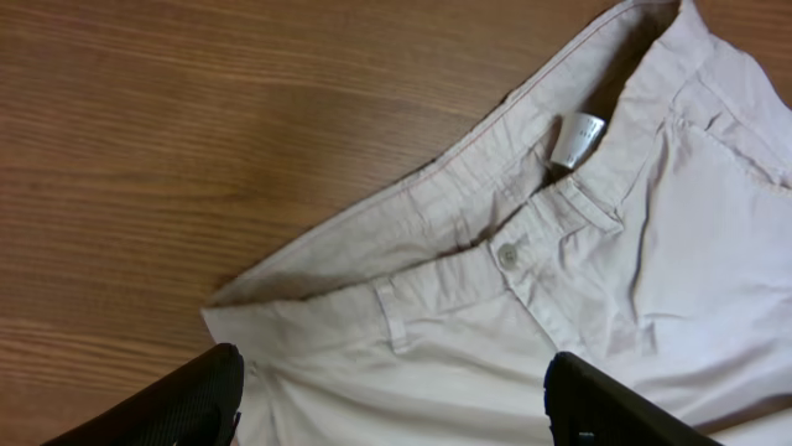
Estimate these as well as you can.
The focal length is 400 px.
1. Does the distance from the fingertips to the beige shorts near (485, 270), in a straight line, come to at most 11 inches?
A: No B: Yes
B
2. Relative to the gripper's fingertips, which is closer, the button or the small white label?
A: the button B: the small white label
A
